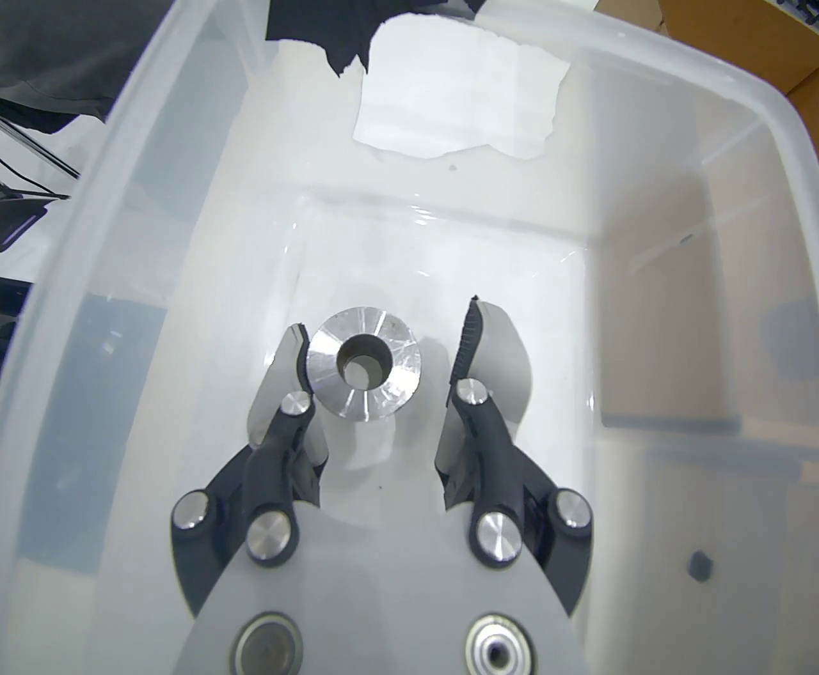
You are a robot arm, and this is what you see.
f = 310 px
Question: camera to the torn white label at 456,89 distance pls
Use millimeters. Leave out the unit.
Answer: 108

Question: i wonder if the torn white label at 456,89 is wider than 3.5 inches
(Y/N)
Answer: N

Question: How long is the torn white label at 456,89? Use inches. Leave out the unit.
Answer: 2.8

